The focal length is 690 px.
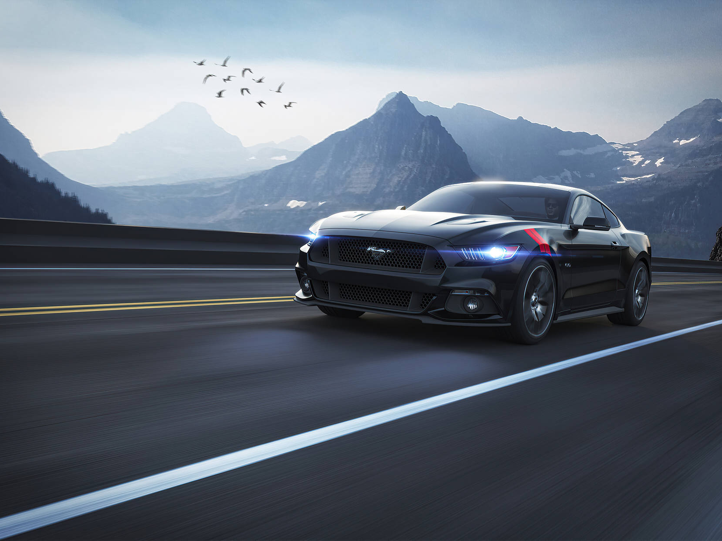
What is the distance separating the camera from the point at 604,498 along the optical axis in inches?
110

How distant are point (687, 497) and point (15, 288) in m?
7.75

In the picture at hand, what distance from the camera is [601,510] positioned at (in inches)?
105

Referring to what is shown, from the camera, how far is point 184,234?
14.8 metres

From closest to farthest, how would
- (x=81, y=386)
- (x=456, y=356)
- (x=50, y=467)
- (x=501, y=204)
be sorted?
(x=50, y=467)
(x=81, y=386)
(x=456, y=356)
(x=501, y=204)

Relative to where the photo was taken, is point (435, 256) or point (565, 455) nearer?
point (565, 455)

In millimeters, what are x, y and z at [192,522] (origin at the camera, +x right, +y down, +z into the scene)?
(-554, 826, 2286)

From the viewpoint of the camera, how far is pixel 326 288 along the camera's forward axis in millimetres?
6225

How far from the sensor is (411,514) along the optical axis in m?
2.49

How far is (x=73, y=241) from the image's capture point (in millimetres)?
12736

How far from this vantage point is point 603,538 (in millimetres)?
2414

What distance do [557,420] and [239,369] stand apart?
2051 millimetres

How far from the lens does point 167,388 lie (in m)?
4.03

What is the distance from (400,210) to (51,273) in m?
5.87

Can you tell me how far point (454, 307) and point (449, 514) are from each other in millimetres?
3223

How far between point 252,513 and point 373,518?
0.42m

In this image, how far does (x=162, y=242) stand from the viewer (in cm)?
1433

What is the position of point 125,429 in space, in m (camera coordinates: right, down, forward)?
(-1.09, 0.74, 3.22)

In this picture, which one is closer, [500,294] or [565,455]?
[565,455]

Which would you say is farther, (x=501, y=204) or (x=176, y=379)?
(x=501, y=204)

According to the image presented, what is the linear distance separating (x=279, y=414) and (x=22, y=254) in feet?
32.7

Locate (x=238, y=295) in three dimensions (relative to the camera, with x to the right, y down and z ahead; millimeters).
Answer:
(-1561, 318, 8895)

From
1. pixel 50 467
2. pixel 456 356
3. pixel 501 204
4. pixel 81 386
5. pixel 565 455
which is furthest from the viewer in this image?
pixel 501 204
